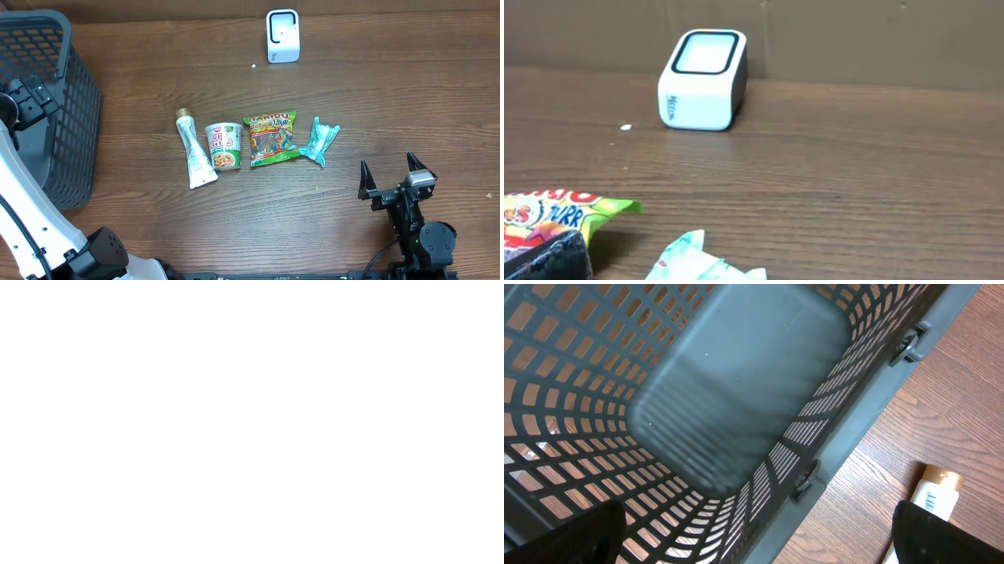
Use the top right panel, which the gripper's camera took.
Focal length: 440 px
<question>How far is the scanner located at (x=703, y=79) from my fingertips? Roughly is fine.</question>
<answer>Close to 43 cm.</answer>
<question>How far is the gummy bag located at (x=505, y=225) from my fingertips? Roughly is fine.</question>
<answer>Close to 30 cm.</answer>
